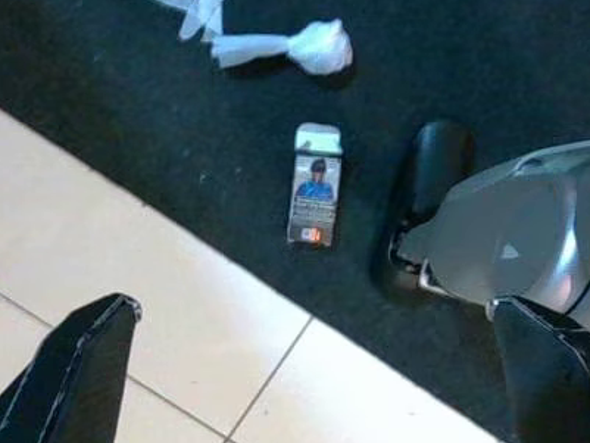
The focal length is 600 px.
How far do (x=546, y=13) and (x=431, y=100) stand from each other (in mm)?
145

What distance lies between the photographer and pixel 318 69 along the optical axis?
593 millimetres

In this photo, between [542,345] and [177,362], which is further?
[177,362]

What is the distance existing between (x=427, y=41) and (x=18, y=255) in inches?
19.75

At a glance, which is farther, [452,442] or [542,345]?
[452,442]

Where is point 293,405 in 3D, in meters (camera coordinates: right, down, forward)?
(-0.001, 0.208, 0.664)

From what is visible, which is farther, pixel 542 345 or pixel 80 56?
pixel 80 56

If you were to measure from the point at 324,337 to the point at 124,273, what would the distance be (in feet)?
0.767

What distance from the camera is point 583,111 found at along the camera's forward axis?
24.60 inches

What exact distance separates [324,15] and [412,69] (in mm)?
107

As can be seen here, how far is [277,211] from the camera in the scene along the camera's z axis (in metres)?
0.635

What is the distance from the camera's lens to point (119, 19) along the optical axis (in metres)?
0.617

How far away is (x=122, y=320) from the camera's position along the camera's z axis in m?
0.101

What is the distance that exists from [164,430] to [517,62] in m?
0.560

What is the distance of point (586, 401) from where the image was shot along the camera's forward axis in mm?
80

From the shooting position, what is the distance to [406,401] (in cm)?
65.9

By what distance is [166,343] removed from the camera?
0.658 meters

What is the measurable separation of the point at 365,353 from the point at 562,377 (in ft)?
1.912

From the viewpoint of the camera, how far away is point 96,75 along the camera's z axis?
62.5 centimetres

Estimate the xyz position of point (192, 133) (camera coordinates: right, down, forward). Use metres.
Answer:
(-0.109, -0.095, 0.628)

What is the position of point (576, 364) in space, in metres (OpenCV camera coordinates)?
(0.039, 0.020, 0.083)
